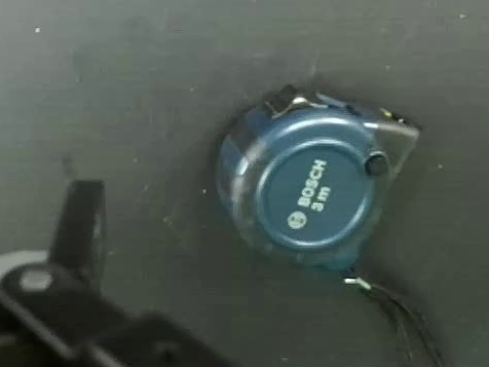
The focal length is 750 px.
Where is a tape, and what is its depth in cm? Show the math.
Position in the image: (314, 183)
Edge pixels: (226, 132), (381, 209)
Apparent span = √((381 - 226)² + (209 - 132)²) = 173 px
Real span ≈ 6.0 cm
Distance = focal length × real span / apparent span = 750 × 6.0 / 173 = 26.0 cm
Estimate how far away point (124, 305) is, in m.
0.31
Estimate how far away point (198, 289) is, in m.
0.31
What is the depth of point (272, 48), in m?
0.28
